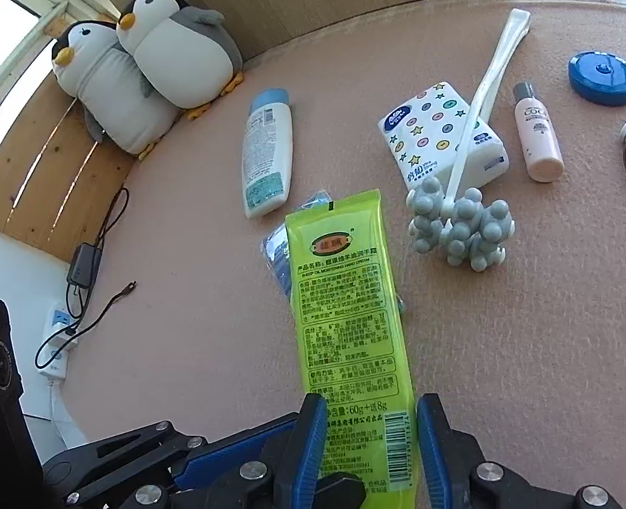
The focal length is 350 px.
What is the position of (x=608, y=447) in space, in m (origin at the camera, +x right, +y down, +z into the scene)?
(0.120, 0.075, 0.090)

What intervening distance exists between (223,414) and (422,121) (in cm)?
22.3

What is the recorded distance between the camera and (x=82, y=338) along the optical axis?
1.467 feet

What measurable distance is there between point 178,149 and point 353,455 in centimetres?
47.8

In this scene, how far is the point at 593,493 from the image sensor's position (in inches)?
1.86

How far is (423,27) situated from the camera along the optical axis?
28.8cm

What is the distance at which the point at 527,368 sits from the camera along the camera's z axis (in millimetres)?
128

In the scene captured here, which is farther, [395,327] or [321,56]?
[321,56]

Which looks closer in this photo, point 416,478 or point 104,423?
point 416,478

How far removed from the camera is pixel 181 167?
0.435 m

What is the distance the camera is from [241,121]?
0.388m

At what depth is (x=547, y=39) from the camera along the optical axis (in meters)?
0.199

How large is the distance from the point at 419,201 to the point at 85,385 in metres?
0.479

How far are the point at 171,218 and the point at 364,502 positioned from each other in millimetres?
358

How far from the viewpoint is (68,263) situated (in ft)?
1.726

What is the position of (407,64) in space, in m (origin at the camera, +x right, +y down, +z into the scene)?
(0.073, -0.168, 0.269)

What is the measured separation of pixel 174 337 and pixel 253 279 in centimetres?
10.1

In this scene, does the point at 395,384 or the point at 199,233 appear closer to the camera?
the point at 395,384

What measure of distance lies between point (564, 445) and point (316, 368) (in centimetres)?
11.1

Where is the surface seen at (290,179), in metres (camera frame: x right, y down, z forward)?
(-0.018, -0.057, 0.266)

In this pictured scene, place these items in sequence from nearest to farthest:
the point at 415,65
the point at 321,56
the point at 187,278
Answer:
the point at 415,65
the point at 187,278
the point at 321,56

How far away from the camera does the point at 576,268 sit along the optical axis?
0.132m

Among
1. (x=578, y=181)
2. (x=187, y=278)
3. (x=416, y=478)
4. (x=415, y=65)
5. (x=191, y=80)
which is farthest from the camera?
(x=191, y=80)
